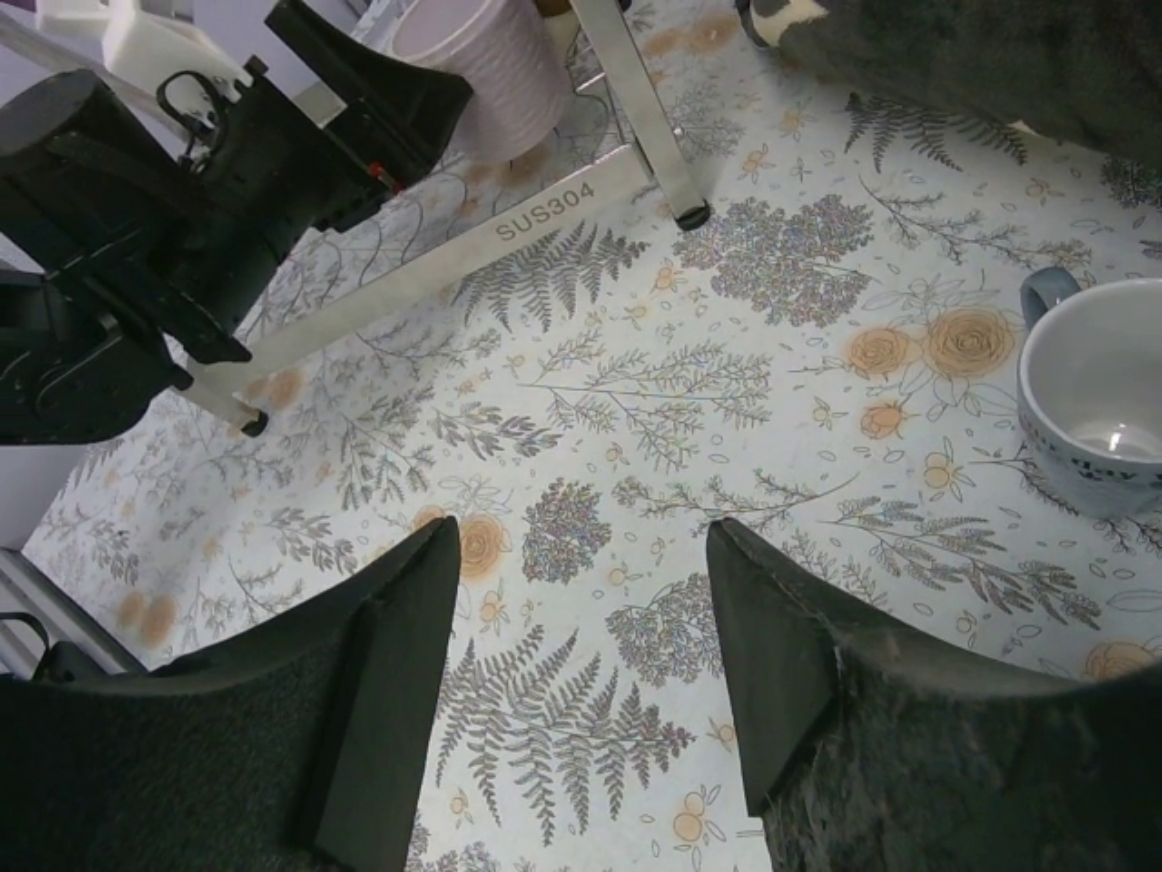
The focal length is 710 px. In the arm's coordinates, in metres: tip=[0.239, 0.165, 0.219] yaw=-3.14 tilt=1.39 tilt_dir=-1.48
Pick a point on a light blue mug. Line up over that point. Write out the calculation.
Light blue mug: pixel (1092, 355)
Spot straight below the gripper: (805, 686)
Error right in the picture ≈ 0.131 m
Error up in the picture ≈ 0.095 m
Picture right, in the arm's axes = (cos(yaw), sin(yaw)) = (cos(-3.14), sin(-3.14)) = (-1.000, -0.002)
Picture up, in the arm's axes = (-sin(yaw), cos(yaw)) = (0.002, -1.000)
Move = error right * picture right + error up * picture up = 0.131 * (-1.000, -0.002) + 0.095 * (0.002, -1.000) = (-0.131, -0.095) m
Target = tip + move = (0.239, 0.165) + (-0.131, -0.095) = (0.108, 0.070) m
Length of the move = sqrt((-0.131)^2 + (-0.095)^2) = 0.162 m
Already lined up (within 0.02 m)? 0.162 >= 0.02, so no
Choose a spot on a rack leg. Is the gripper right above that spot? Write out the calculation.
Rack leg: pixel (672, 180)
Spot straight below the gripper: (805, 686)
Error right in the picture ≈ -0.030 m
Error up in the picture ≈ 0.291 m
Picture right, in the arm's axes = (cos(yaw), sin(yaw)) = (cos(-3.14), sin(-3.14)) = (-1.000, -0.002)
Picture up, in the arm's axes = (-sin(yaw), cos(yaw)) = (0.002, -1.000)
Move = error right * picture right + error up * picture up = -0.030 * (-1.000, -0.002) + 0.291 * (0.002, -1.000) = (0.031, -0.291) m
Target = tip + move = (0.239, 0.165) + (0.031, -0.291) = (0.270, -0.126) m
Length of the move = sqrt(0.031^2 + (-0.291)^2) = 0.293 m
Lined up (within 0.02 m)? 0.293 >= 0.02, so no
